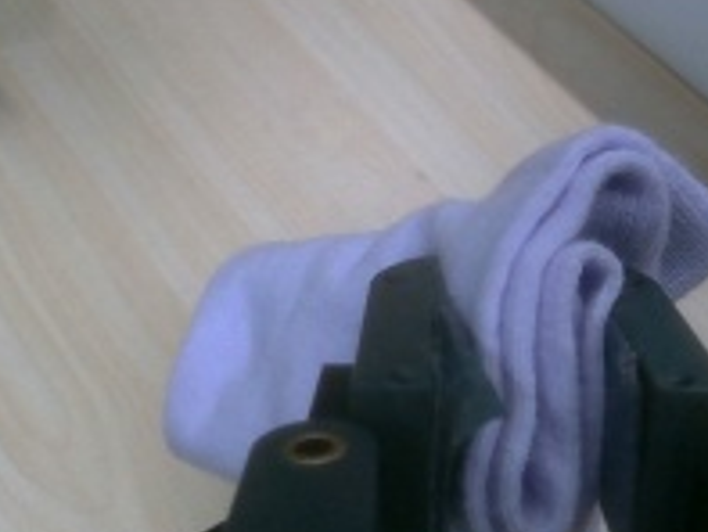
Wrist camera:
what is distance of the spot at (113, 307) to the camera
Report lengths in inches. 9.2
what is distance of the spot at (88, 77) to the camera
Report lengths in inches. 10.5
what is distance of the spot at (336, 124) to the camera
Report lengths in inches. 9.8
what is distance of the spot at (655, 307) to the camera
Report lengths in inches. 3.3
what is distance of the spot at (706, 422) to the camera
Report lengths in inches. 2.7
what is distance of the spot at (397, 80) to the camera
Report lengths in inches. 10.0
